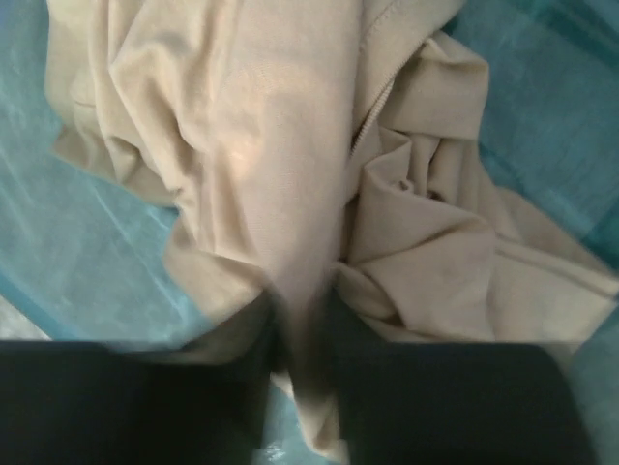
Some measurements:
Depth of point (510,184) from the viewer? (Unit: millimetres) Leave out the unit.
173
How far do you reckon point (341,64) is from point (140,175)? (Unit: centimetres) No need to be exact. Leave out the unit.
14
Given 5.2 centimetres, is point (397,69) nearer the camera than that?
No.
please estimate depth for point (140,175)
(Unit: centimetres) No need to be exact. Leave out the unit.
21
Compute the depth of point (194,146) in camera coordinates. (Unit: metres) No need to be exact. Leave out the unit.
0.16
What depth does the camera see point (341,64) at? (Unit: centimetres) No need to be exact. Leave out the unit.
12
